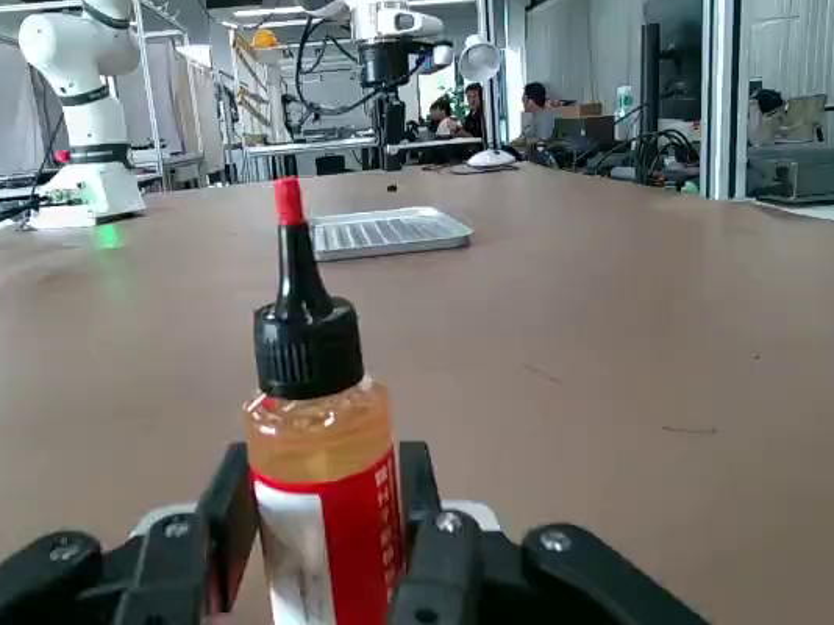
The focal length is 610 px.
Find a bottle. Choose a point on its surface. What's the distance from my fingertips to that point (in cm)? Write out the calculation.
Where the fingertips would meet: at (331, 464), depth ≈ 15.6 cm
Bottle: at (322, 460), depth ≈ 11.4 cm
Forward = object depth − fingertip depth = 11.4 − 15.6 = -4.2 cm
Right of the fingertips ≈ 0.1 cm
Down from the fingertips ≈ -1.5 cm
Distance = √(forward² + right² + down²) = √((-4.2)² + 0.1² + (-1.5)²) = 4.5 cm
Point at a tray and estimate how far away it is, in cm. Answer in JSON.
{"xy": [419, 235], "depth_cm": 72.3}
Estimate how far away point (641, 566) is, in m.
0.18
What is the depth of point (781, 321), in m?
0.37
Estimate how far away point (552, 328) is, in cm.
39.5
